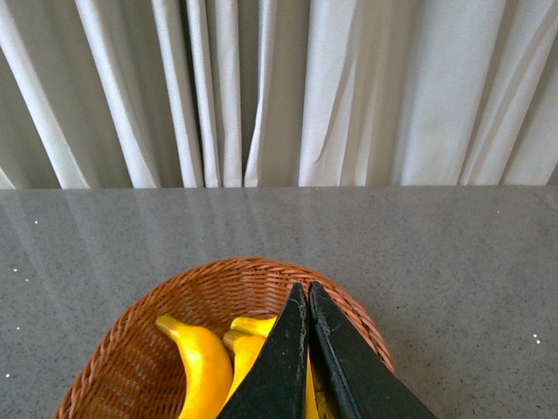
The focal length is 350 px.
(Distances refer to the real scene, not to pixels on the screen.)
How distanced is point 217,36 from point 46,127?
0.339 meters

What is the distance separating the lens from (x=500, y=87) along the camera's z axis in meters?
0.522

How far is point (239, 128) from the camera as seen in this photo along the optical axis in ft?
1.925

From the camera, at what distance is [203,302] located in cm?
36.7

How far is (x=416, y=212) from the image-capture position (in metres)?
0.570

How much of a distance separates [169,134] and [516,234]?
0.588 metres

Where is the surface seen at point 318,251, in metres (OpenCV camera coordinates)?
(0.055, 0.059, 0.489)

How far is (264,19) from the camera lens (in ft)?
1.585

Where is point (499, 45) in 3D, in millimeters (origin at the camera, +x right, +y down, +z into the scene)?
(314, -232, 492)

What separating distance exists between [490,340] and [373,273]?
14.4cm

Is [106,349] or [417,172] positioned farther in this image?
[417,172]

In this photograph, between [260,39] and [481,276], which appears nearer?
[481,276]

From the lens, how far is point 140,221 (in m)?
0.566

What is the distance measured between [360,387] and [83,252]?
531 millimetres

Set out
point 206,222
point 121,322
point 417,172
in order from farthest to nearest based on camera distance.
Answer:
point 417,172, point 206,222, point 121,322

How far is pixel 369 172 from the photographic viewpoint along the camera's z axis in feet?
2.090

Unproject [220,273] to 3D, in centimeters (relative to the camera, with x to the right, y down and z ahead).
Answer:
(-6.2, 6.8, 37.0)

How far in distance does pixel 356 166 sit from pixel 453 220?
0.185 metres

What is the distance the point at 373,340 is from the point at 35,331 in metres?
0.362

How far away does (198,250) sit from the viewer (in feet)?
1.634

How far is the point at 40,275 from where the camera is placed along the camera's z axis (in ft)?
1.501

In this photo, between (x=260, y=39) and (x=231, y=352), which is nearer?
(x=231, y=352)

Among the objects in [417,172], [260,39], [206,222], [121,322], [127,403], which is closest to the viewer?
[127,403]
